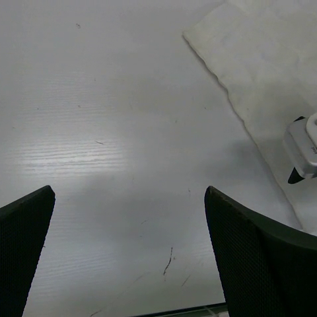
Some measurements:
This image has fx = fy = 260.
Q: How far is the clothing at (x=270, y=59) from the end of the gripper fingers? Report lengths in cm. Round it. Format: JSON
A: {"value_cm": 38}
